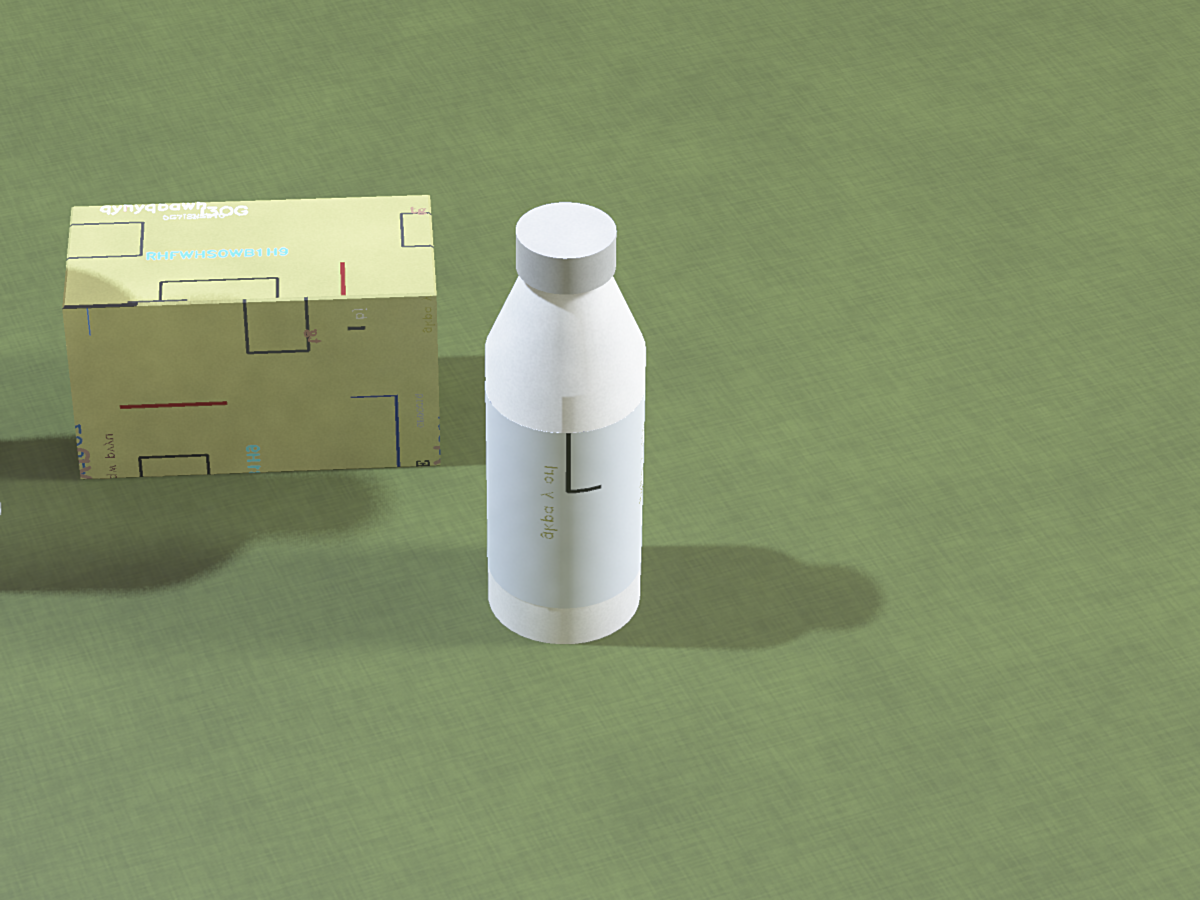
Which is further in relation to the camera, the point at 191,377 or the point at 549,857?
the point at 191,377

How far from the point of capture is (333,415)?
3.601ft

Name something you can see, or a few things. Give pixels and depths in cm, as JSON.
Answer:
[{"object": "box", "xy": [252, 336], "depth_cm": 107.5}]

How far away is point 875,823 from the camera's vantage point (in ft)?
3.212

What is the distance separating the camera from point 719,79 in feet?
4.326

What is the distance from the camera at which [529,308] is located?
97.9 cm

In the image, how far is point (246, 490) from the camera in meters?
1.103

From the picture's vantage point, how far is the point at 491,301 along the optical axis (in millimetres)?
1193

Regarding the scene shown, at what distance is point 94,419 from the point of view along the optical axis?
1.091 metres

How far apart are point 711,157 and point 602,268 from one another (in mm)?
310

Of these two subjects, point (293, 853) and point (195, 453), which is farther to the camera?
point (195, 453)

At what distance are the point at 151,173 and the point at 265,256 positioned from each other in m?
0.187

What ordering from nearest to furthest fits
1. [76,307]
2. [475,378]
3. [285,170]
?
[76,307] < [475,378] < [285,170]

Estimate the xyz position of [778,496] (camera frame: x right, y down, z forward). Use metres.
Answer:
(0.060, 0.016, 1.104)

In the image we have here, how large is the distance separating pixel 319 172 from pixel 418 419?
192 mm

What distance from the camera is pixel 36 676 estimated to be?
3.370 feet

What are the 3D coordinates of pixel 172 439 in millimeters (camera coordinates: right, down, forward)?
(-144, -4, 1099)

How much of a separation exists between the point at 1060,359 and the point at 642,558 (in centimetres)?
18.9
